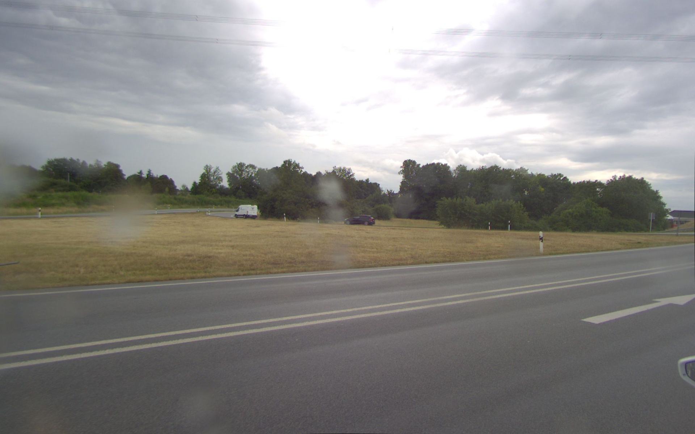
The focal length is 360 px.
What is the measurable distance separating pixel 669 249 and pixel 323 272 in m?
18.9

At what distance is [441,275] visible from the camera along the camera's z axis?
9.27 meters

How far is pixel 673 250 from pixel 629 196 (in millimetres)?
60335

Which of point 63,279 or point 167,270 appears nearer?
point 63,279

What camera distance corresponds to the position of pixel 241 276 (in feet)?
28.6

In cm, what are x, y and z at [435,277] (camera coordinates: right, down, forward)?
(211, 139, 881)

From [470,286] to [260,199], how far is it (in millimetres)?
71574

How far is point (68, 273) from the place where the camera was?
8.89 m

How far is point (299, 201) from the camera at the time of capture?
69403 mm

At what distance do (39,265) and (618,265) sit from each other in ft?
56.5

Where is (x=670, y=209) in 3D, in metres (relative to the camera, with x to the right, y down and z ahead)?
(35.36, -1.03, 39.33)

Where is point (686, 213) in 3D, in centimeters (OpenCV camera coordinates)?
(3624, -59, 3838)

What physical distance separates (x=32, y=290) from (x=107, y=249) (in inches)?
263

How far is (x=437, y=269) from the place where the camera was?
1013 centimetres

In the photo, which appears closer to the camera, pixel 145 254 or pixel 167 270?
pixel 167 270

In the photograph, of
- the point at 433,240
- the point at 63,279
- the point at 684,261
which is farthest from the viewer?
the point at 433,240

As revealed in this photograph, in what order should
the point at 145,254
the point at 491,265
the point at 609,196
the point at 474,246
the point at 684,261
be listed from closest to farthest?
the point at 491,265
the point at 145,254
the point at 684,261
the point at 474,246
the point at 609,196

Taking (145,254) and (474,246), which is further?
(474,246)

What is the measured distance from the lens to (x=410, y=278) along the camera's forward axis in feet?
28.6

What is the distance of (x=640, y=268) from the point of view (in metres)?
11.0

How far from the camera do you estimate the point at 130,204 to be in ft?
251

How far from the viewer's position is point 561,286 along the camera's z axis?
8.33 metres

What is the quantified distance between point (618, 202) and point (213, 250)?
2952 inches
